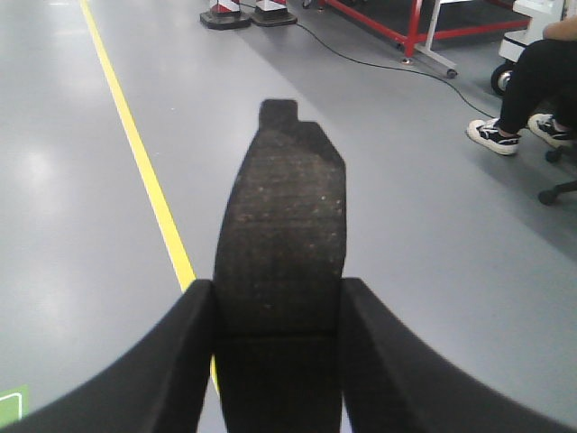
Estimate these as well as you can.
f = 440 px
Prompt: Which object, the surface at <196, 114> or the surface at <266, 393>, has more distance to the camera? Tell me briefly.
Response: The surface at <196, 114> sits farther back.

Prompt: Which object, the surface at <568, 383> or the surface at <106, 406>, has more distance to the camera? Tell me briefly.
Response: The surface at <568, 383> sits farther back.

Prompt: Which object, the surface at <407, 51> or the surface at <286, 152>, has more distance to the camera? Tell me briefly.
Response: The surface at <407, 51> sits farther back.

